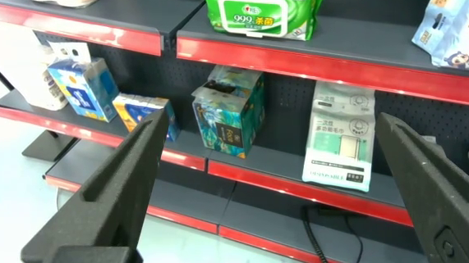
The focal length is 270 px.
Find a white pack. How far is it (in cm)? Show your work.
Location: (342, 133)
Edge pixels: (308, 132), (373, 141)
Span in the image = sqrt((373 - 308)^2 + (141 - 132)^2) = 66 px
Physical span ≈ 16.7 cm
Depth = focal length * physical span / span in the image = 270 * 16.7 / 66 = 68.3 cm
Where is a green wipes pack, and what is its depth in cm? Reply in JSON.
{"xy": [258, 10], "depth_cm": 42.8}
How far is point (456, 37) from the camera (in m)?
0.379
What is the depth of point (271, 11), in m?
0.426
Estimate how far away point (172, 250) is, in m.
1.060
